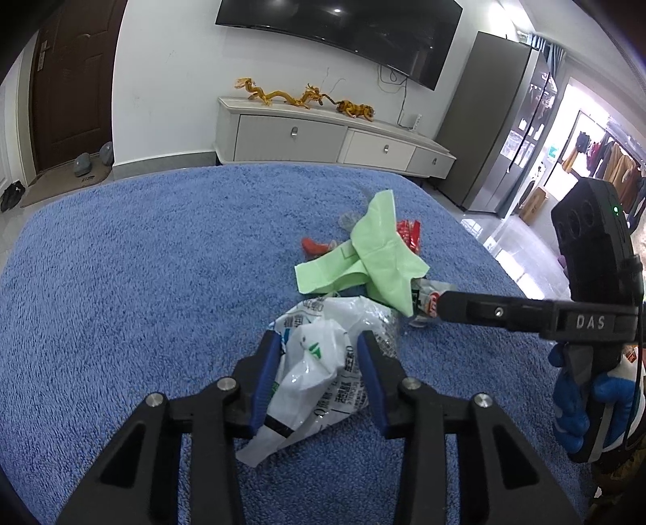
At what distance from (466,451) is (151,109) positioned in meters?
1.481

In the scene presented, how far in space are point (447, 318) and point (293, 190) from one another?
0.208m

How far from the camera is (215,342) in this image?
0.129 metres

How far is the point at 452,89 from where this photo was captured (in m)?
1.507

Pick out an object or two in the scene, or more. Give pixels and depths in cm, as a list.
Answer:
- red snack wrapper [410,236]: 20.0 cm
- crumpled white plastic bag [319,371]: 9.9 cm
- pale green paper sheet [375,250]: 15.1 cm
- blue fuzzy cover [122,283]: 13.1 cm

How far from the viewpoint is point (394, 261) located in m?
0.148

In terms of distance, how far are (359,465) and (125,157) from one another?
1552 millimetres

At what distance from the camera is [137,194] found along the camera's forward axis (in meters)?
0.196

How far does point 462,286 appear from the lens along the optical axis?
22.9 centimetres

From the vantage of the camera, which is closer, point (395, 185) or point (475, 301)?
point (475, 301)

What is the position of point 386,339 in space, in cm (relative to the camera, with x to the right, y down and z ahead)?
(3.8, 3.8, 13.2)

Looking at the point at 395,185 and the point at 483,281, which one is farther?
the point at 395,185

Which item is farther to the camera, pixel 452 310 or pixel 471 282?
pixel 471 282

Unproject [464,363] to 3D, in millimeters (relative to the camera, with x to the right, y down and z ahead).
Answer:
(114, 72, 162)

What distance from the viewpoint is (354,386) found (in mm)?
107

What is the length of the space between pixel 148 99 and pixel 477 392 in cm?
150.9

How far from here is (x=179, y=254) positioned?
0.163m

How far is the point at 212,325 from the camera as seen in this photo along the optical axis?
135mm
